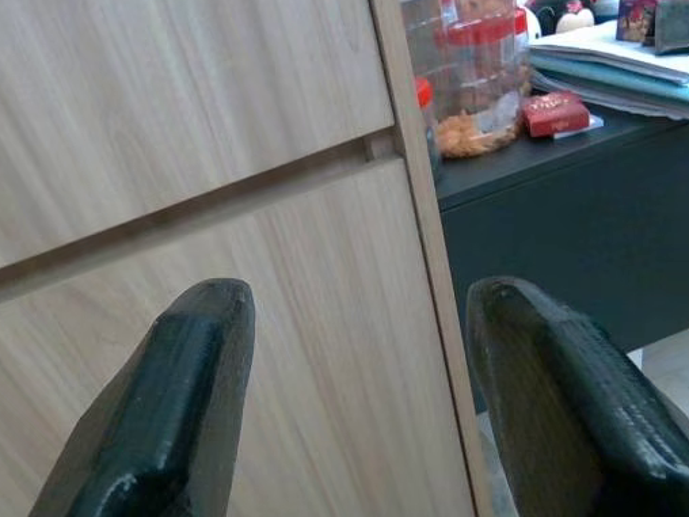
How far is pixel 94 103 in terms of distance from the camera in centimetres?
28.8

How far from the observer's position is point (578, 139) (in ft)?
2.056

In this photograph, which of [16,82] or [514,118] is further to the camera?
[514,118]

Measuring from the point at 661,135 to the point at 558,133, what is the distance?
106 mm

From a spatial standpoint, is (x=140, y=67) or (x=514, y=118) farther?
(x=514, y=118)

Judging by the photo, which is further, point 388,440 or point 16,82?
point 388,440

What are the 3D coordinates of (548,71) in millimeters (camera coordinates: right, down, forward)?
(282, -260, 769)

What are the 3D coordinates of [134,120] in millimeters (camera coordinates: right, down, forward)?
(-116, -76, 298)

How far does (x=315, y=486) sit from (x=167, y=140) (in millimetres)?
317

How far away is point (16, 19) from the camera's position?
260 millimetres

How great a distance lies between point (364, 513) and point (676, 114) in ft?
1.715

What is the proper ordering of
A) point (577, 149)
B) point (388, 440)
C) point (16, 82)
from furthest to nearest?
point (577, 149) > point (388, 440) > point (16, 82)

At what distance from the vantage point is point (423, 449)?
0.490 m

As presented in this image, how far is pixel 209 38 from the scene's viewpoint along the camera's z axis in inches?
11.44

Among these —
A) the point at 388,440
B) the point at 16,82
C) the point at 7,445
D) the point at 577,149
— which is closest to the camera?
the point at 16,82

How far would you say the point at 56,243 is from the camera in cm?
31.5

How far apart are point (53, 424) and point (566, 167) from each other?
0.545m

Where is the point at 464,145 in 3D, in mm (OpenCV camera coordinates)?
(140, -132, 651)

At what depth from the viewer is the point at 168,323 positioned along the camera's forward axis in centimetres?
7.4

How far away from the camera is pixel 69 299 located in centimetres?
33.4

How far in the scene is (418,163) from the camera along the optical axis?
36.0cm

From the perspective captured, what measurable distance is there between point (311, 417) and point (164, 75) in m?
0.275

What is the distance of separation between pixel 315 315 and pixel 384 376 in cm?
8.7
